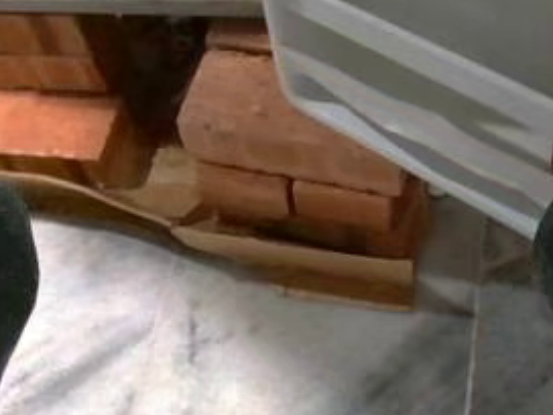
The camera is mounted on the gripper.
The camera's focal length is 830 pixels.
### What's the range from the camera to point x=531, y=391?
772mm.

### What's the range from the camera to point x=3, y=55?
901mm.

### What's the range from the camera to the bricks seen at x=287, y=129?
723mm.

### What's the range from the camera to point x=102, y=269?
896mm.

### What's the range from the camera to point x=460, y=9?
508mm.

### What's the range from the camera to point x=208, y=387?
816mm.

